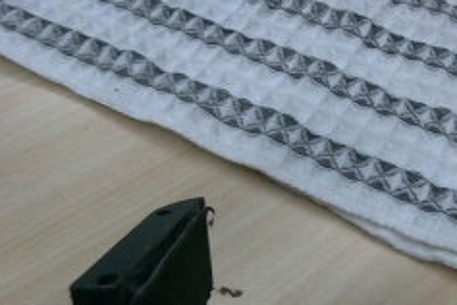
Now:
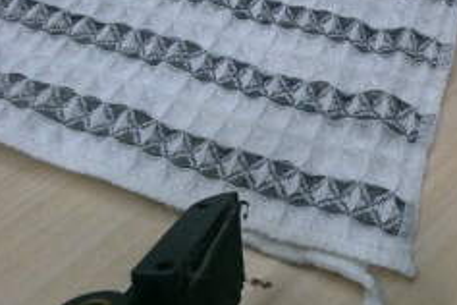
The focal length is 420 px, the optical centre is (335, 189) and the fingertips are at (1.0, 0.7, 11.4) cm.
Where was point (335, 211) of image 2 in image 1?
out of view
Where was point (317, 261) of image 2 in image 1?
[446, 260]
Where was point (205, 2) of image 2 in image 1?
[339, 30]
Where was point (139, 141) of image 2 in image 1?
[288, 141]
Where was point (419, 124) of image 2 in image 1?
out of view
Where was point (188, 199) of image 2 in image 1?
[331, 195]
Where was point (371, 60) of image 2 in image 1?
out of view
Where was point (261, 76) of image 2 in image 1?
[389, 98]
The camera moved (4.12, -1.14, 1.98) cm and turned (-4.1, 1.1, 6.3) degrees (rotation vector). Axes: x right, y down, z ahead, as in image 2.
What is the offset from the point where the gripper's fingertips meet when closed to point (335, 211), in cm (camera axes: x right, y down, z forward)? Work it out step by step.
In image 1: out of view, so can't triangulate
Estimated depth ~ 12.8 cm
Right of the camera = (x - centre x) * depth / focal length = (335 - 335) * 12.8 / 420 = 0.0 cm
Down from the camera = (y - centre y) * depth / focal length = (211 - 189) * 12.8 / 420 = 0.7 cm
Offset = (right, down, depth) - fingertips = (0.0, 0.7, 12.8) - (1.0, 0.7, 11.4) = (-1.0, 0.0, 1.4) cm
Between the fingers? maybe
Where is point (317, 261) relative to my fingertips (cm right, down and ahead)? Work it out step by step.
In image 1: (446, 260)
Lens distortion: small
Corrected for the turn = (446, 260) rotated by (4.1, -1.1, -6.3) degrees = (442, 217)
Parallax in x = 442 - 317 = 125 px
Pixels from centre = 442 - 335 = 107 px
Depth = (focal length * move right - pixels from centre * move ahead) / parallax = (420 * 4.12 - 107 * 1.98) / 125 = (1730.4 - 211.86) / 125 = 1518.54 / 125 = 12.1 cm
Right of the camera = (x - centre x) * depth / focal length = (317 - 335) * 12.1 / 420 = -0.5 cm
Down from the camera = (y - centre y) * depth / focal length = (261 - 189) * 12.1 / 420 = 2.1 cm
Offset = (right, down, depth) - fingertips = (-0.5, 2.1, 12.1) - (1.0, 0.7, 11.4) = (-1.5, 1.4, 0.7) cm
Between the fingers? maybe
